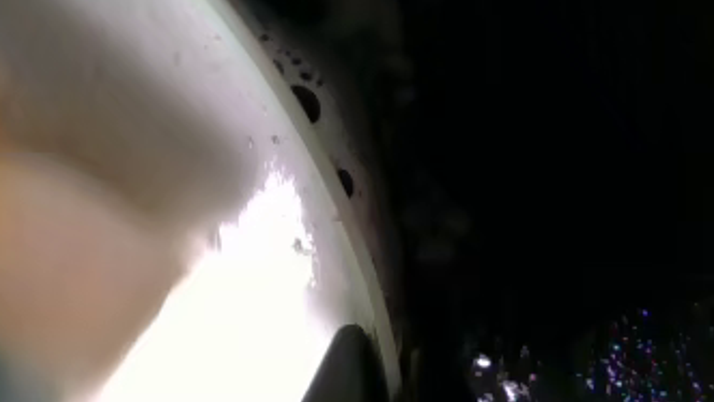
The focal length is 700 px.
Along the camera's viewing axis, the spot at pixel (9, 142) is 0.107 m out.
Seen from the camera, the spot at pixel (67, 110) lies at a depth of 0.103 m.
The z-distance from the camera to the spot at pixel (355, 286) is 0.101 m.
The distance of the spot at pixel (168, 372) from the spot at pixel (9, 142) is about 0.043 m.
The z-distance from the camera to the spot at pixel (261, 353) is 0.107 m.
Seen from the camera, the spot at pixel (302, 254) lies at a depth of 0.101 m.
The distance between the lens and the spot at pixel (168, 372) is 0.111 m.
